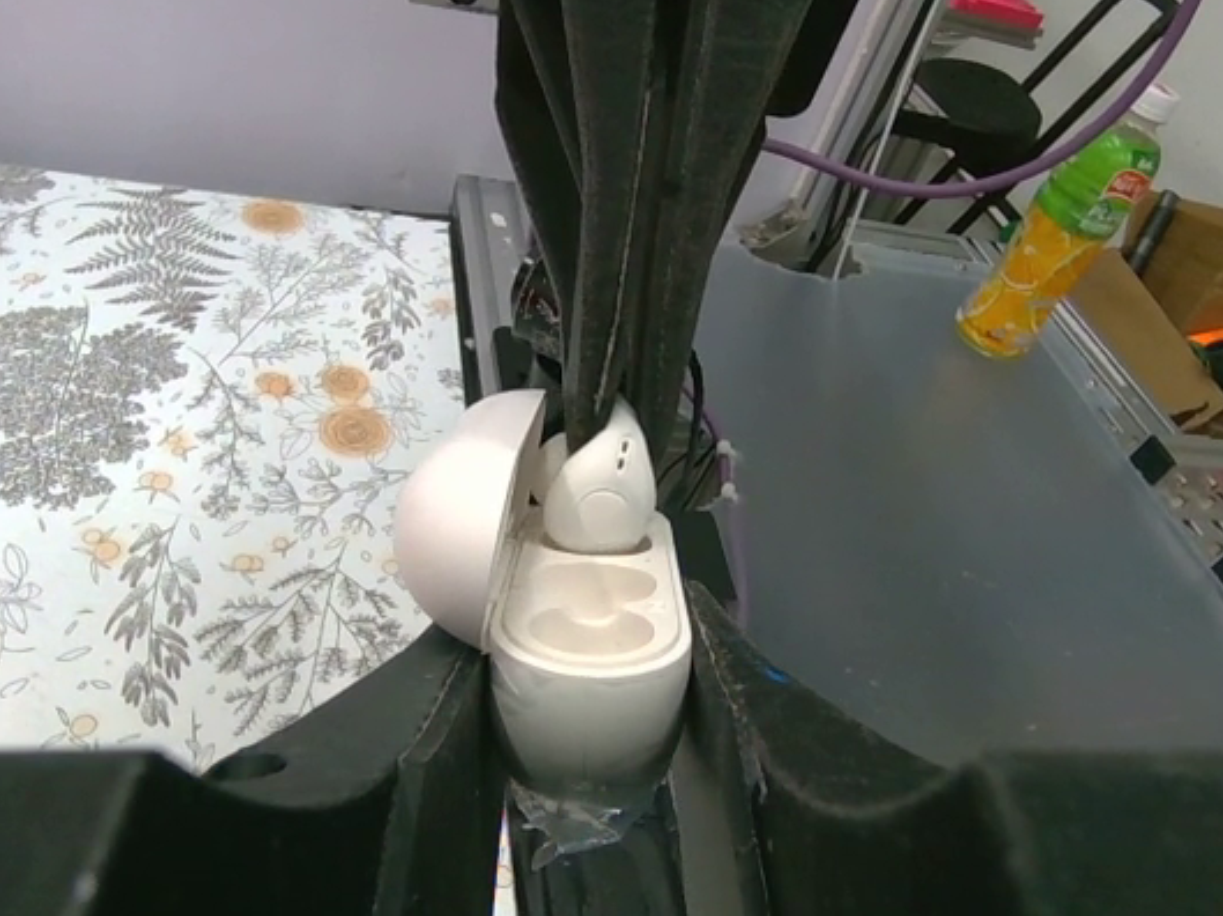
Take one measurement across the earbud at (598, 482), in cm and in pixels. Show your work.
Real size ≈ 1.6 cm
Endpoints: (569, 454), (648, 529)
Apparent size = √((648 - 569)² + (529 - 454)²) = 109 px
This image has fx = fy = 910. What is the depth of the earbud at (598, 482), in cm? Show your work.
Distance from the camera = focal length · real size / apparent size = 910 · 1.6 / 109 = 13.4 cm
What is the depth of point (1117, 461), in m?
0.690
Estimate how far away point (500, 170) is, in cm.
71.7
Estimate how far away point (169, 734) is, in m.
0.367
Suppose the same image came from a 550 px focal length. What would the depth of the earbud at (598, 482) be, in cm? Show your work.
Distance from the camera = focal length · real size / apparent size = 550 · 1.6 / 109 = 8.1 cm
